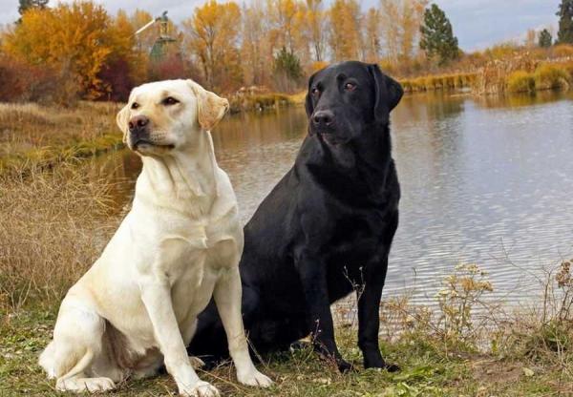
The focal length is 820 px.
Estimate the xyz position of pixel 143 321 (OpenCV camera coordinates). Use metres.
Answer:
(-0.80, 0.69, 4.62)

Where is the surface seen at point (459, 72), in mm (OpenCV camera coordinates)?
(13515, -9866, 64062)

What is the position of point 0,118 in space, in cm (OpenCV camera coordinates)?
(-1065, -297, 3059)

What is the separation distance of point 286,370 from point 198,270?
3.43 feet

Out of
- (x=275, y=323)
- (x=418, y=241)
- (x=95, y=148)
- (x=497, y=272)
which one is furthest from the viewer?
(x=95, y=148)

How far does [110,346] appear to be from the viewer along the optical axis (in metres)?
4.86

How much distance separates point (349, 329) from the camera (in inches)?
272

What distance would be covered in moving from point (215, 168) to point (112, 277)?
2.84 feet

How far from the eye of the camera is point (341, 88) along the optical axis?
4852 millimetres

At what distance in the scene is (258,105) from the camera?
212 feet

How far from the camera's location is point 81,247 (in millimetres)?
8531

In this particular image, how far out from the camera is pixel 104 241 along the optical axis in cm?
944

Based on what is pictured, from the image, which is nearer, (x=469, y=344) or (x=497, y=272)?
(x=469, y=344)

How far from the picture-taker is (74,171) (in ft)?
31.1

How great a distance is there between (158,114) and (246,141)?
28358 mm

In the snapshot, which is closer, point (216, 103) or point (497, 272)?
point (216, 103)

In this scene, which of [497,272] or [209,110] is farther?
[497,272]

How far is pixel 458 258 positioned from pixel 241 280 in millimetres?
6636

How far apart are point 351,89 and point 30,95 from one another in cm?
3729

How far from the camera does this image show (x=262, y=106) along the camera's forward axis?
213ft

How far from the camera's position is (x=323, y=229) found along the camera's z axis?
4.71 metres

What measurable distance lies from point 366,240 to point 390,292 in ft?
15.9

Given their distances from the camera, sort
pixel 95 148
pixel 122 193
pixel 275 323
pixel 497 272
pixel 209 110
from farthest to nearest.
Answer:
1. pixel 95 148
2. pixel 122 193
3. pixel 497 272
4. pixel 275 323
5. pixel 209 110
